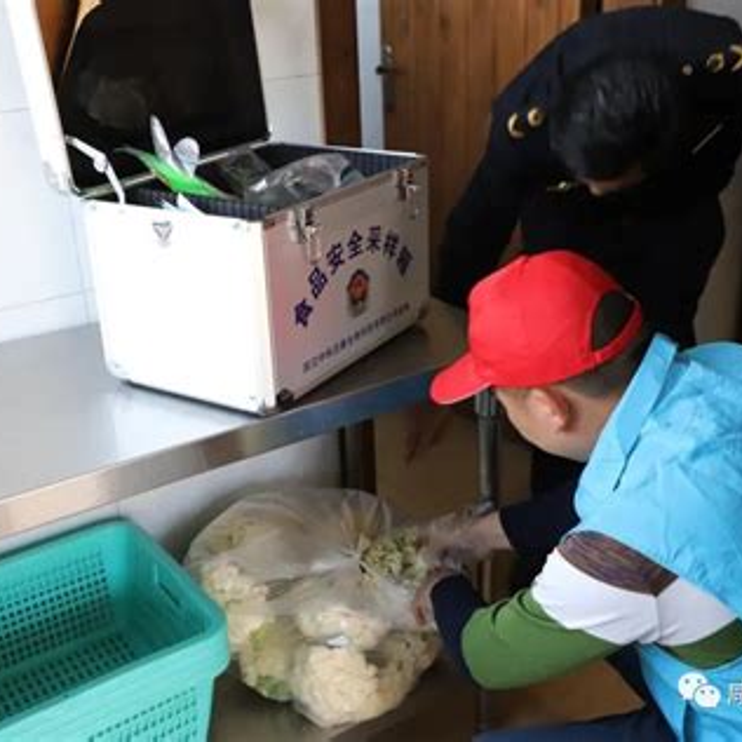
- Compute the real length of the red baseball cap. Measure in meters.
= 0.27
- Looking at the red baseball cap, how wide is it, in meters?
= 0.16
- To pick up the plastic bag of cauliflower at pixel column 318, row 599, how wide is it across, in meters?
= 0.40
- Nearer to camera: the plastic bag of cauliflower at pixel column 318, row 599, or the red baseball cap?
= red baseball cap
